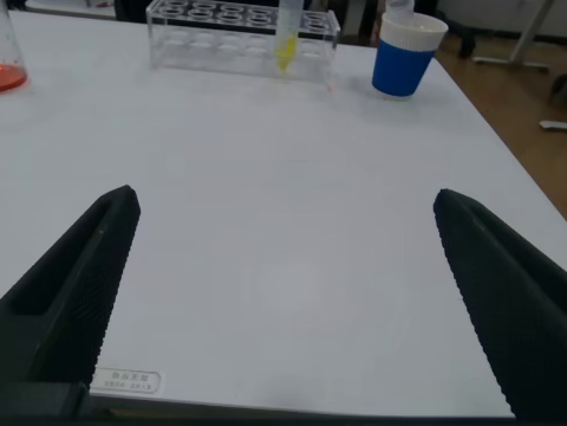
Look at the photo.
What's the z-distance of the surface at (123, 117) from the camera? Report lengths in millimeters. Around 404 mm
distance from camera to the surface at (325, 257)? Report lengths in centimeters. Around 29.4 cm
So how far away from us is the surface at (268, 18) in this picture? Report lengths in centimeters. Around 52.1 cm
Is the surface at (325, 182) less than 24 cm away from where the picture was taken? No
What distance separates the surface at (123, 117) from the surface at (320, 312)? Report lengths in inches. Around 11.8 in
